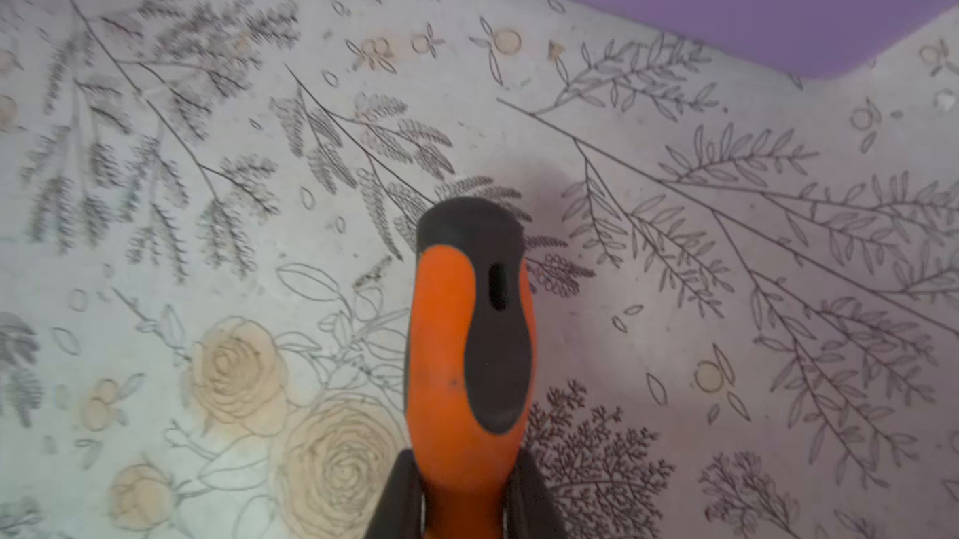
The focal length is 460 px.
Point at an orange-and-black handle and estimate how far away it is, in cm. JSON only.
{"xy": [472, 309], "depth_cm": 8.1}
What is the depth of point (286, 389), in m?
0.129
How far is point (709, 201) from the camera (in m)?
0.130
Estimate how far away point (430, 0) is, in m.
0.149
